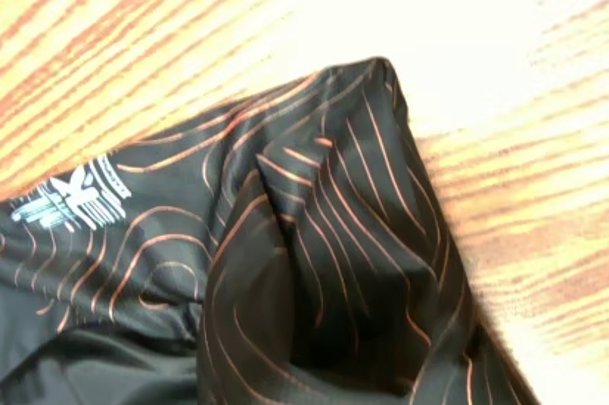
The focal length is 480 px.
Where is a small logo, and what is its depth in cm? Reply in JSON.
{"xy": [74, 202], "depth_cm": 22.6}
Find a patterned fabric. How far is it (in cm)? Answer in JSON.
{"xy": [218, 280], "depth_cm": 20.2}
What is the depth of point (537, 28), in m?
0.176
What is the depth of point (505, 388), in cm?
19.9
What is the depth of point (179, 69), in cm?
20.4
